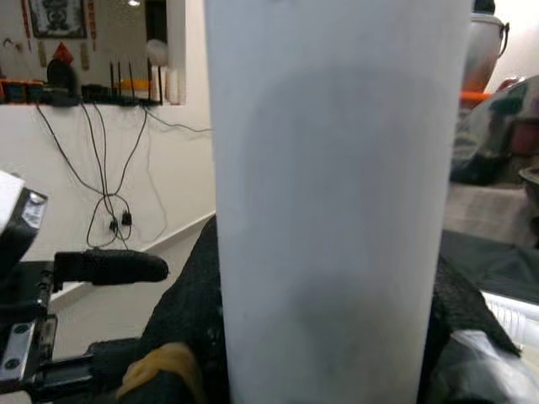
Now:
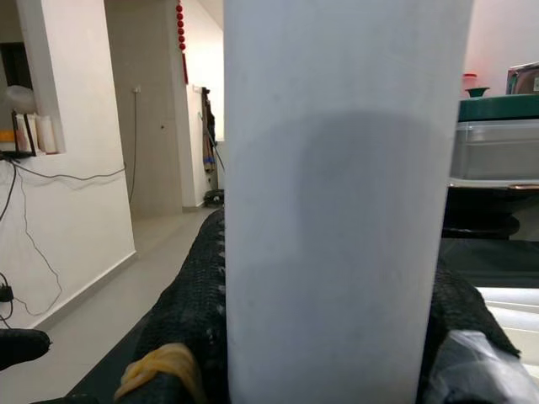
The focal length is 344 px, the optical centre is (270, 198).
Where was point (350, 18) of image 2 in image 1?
out of view
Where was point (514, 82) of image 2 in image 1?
out of view
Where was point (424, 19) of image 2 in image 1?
out of view
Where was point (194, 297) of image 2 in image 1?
on the gripper
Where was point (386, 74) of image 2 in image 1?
out of view
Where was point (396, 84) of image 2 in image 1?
out of view
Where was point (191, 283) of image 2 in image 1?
on the gripper
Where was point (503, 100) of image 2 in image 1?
out of view
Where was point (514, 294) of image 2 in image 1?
out of view
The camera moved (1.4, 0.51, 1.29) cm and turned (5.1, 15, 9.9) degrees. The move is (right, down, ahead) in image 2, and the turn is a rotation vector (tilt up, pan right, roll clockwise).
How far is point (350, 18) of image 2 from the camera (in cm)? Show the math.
In image 1: out of view, so can't triangulate
Estimated depth ≈ 5.2 cm
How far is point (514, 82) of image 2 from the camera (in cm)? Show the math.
In image 1: out of view, so can't triangulate
Estimated depth ≈ 97.0 cm
